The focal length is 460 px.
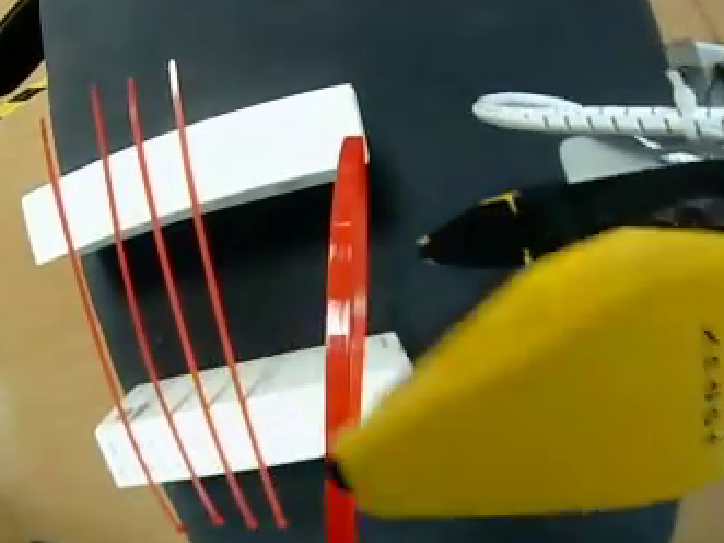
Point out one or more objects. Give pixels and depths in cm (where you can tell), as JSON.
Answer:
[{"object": "worktop", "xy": [469, 27], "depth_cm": 42.4}, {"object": "red tape", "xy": [346, 336]}]

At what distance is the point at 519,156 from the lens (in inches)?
17.46

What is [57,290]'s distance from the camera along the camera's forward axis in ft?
3.801

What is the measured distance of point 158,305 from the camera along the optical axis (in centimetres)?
43.7

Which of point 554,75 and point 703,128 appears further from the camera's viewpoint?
point 554,75

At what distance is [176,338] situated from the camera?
44.2 centimetres

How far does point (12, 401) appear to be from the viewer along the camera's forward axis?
3.905 ft

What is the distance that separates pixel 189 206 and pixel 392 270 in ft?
0.676

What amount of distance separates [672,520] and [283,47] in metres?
0.799

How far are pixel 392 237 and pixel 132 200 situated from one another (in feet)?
0.785

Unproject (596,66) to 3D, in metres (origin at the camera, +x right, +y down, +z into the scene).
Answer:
(0.253, -0.240, 0.433)

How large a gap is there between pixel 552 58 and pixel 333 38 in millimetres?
225

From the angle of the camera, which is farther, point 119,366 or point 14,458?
point 14,458

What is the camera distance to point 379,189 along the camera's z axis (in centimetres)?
44.1

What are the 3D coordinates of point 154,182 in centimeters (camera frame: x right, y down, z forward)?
(-15.2, -7.2, 31.9)

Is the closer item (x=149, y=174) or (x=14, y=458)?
(x=149, y=174)

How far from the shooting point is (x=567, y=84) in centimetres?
43.5

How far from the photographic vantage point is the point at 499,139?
441mm
